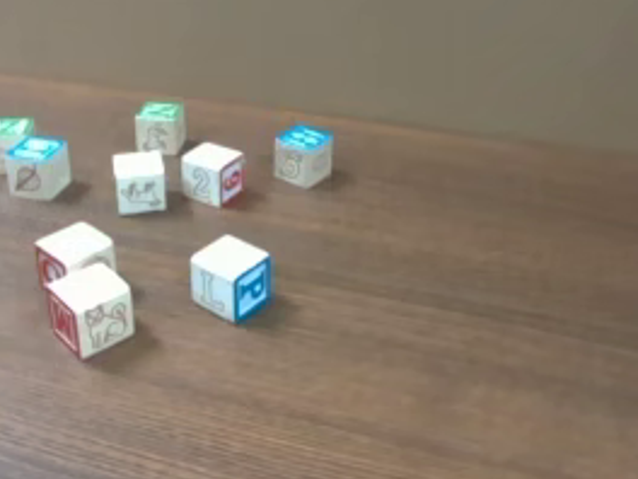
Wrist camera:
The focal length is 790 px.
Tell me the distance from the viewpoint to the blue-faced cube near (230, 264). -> 39.9 centimeters
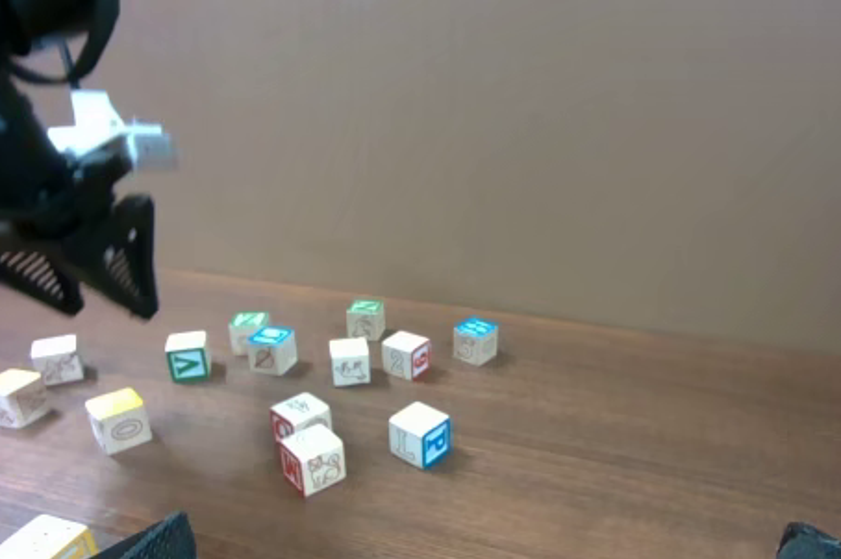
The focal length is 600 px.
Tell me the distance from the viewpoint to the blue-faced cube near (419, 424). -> 39.8 centimeters
